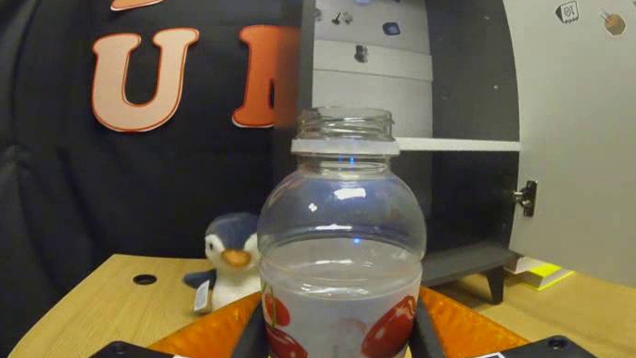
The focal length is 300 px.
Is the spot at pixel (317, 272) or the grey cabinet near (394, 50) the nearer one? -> The spot at pixel (317, 272), it seems.
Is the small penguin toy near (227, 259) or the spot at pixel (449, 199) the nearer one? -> The small penguin toy near (227, 259), it seems.
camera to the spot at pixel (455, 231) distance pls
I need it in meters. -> 0.550 m.
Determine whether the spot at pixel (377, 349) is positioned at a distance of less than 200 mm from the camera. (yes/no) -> yes
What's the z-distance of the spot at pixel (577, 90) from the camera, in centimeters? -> I'd estimate 26.9 cm.
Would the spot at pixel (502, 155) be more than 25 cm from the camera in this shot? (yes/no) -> yes
